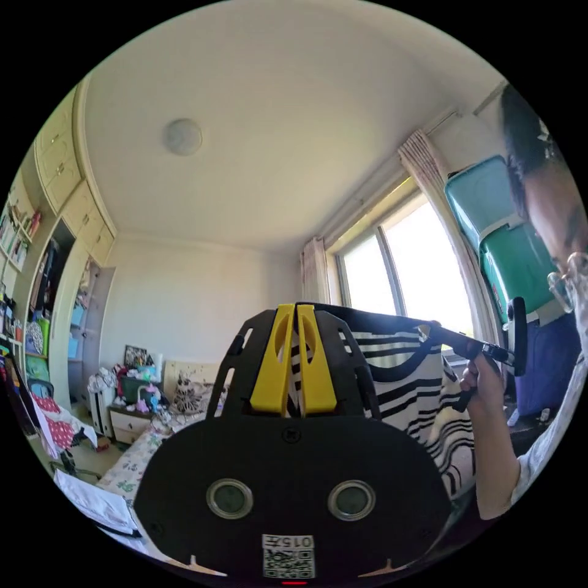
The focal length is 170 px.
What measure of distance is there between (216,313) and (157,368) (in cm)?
121.9

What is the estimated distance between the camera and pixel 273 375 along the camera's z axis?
7.2 centimetres

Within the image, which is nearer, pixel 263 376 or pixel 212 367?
pixel 263 376

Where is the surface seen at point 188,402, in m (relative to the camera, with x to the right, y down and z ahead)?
(-1.286, 1.213, 1.575)

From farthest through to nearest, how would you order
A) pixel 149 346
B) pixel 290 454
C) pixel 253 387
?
pixel 149 346, pixel 253 387, pixel 290 454

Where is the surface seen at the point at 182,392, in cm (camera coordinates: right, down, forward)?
(-139.4, 112.7, 161.4)

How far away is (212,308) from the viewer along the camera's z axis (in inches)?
97.92

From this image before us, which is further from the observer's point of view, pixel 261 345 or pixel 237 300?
pixel 237 300

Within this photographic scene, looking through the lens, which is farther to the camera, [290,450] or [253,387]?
[253,387]

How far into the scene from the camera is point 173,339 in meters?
2.085

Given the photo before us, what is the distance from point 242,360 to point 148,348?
284.1 centimetres

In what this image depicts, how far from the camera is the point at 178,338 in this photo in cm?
213.1

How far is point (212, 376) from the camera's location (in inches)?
82.38

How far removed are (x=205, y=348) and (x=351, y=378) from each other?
2696 mm

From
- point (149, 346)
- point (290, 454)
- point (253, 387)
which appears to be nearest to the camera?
point (290, 454)

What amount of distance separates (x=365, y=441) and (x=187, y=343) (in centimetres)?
275.4

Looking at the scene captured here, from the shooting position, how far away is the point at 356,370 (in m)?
0.074

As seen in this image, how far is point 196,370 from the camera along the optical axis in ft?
6.771

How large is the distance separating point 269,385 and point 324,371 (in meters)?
0.025

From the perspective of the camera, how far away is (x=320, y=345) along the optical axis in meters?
0.087

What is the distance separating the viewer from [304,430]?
4.7 cm

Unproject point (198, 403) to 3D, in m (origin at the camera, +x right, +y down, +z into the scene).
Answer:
(-1.181, 1.239, 1.614)

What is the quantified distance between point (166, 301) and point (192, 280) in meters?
0.522
